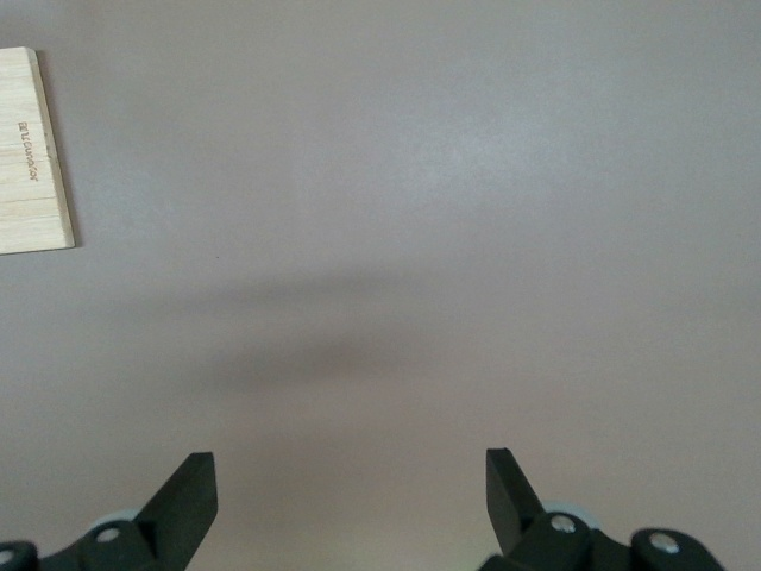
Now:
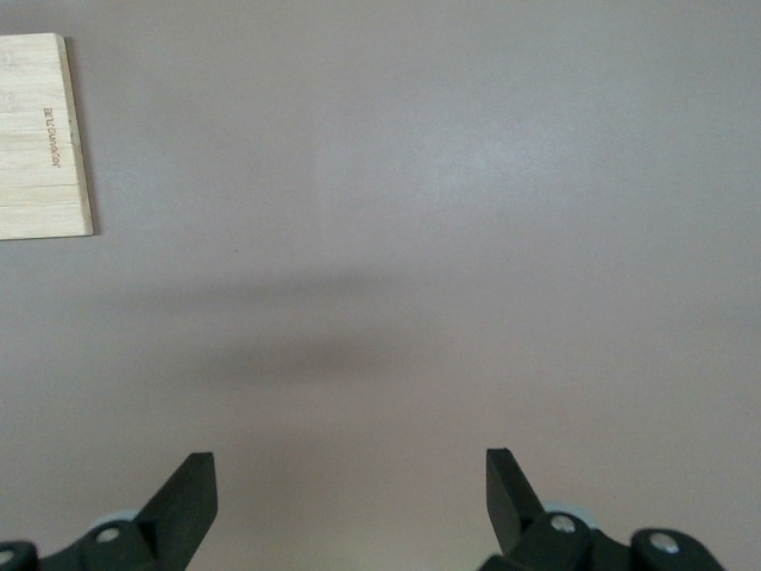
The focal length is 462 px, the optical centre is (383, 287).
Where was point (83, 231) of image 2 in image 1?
[64, 243]
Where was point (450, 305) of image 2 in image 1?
[433, 302]
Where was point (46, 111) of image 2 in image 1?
[21, 125]
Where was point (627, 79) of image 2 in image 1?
[601, 68]
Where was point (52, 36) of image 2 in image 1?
[23, 50]
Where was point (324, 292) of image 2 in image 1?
[307, 294]
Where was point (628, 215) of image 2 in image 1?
[609, 205]
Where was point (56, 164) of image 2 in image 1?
[34, 178]
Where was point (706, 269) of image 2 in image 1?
[690, 256]
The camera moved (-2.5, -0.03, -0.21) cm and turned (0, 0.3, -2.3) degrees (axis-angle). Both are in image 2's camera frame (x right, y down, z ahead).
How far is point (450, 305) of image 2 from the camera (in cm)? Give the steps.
In image 1: (433, 302)
Lens distortion: small
Without the rotation = (433, 302) rotated by (0, -0.3, 2.3) degrees = (430, 304)
Disparity in x = 430 - 450 = -20 px
Pixels from centre = 430 - 383 = 47 px
Depth = (focal length * move right - pixels from centre * move ahead) / disparity = (462 * (-2.5) - 47 * (-0.21)) / (-20) = (-1155 - (-9.87)) / (-20) = -1145.13 / (-20) = 57.3 cm
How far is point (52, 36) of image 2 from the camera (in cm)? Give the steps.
In image 1: (23, 50)
Lens distortion: small
Without the rotation = (23, 50) rotated by (0, -0.3, 2.3) degrees = (29, 35)
Disparity in x = 29 - 52 = -23 px
Pixels from centre = 29 - 383 = -354 px
Depth = (focal length * move right - pixels from centre * move ahead) / disparity = (462 * (-2.5) - (-354) * (-0.21)) / (-23) = (-1155 - 74.34) / (-23) = -1229.34 / (-23) = 53.4 cm
